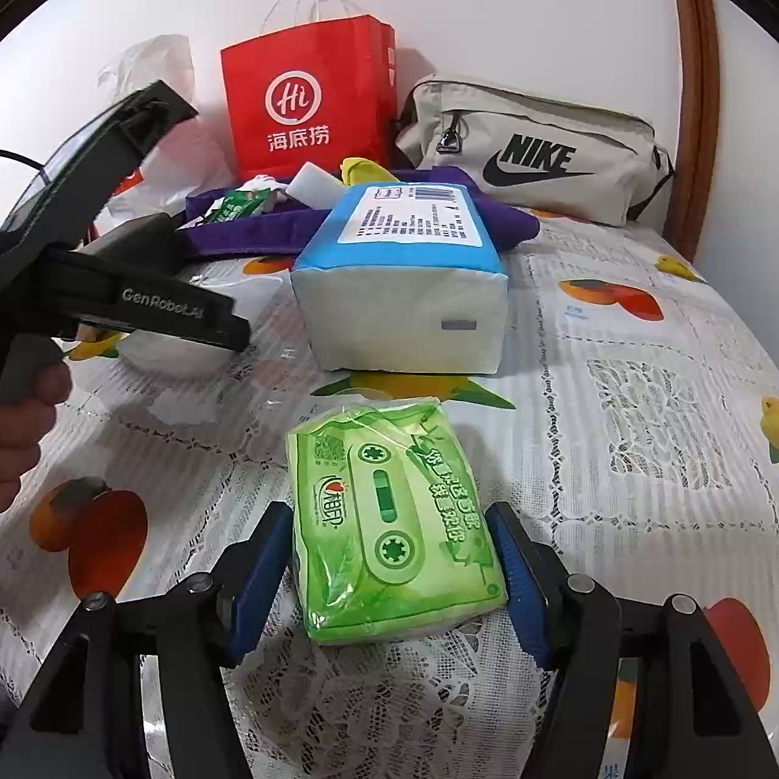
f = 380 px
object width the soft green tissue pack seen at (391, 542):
0.052 metres
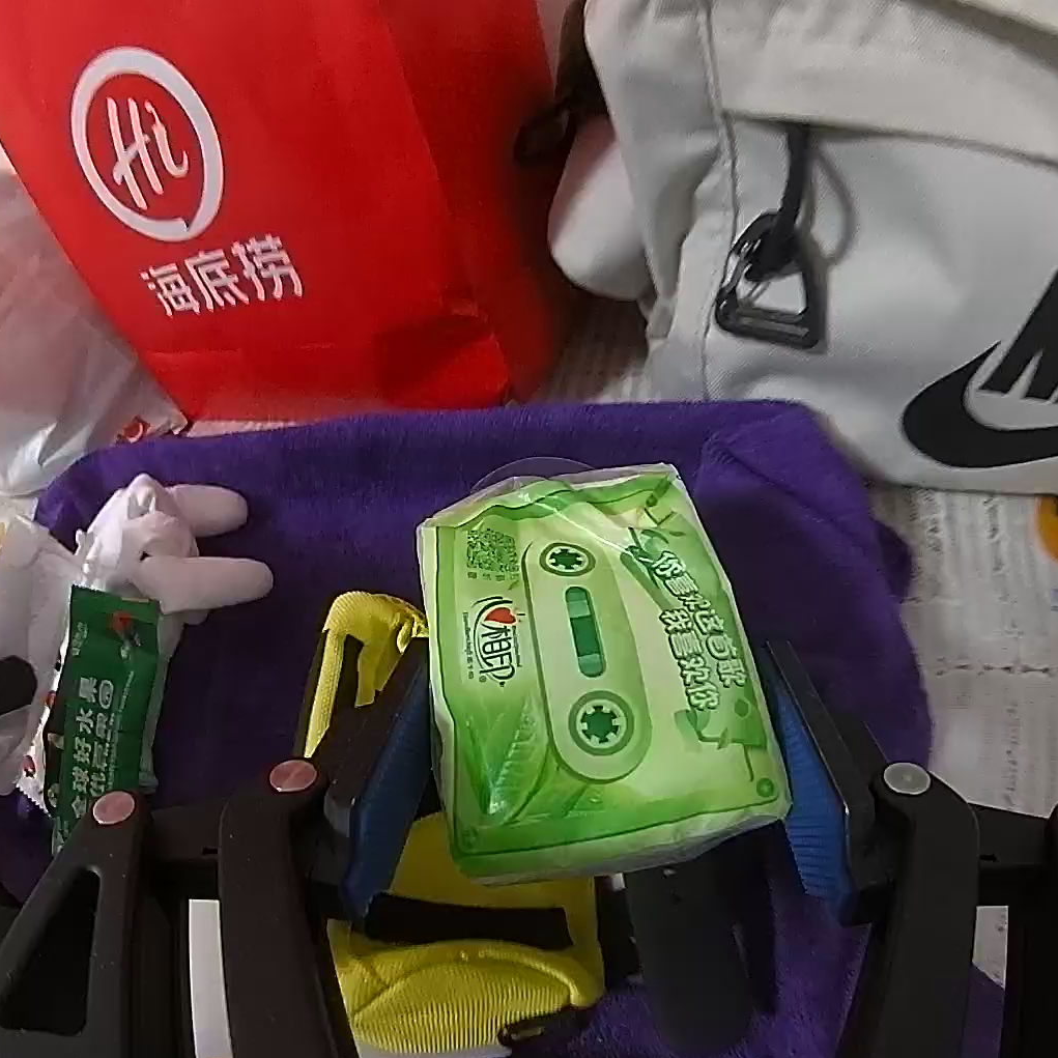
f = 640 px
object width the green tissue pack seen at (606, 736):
0.052 metres
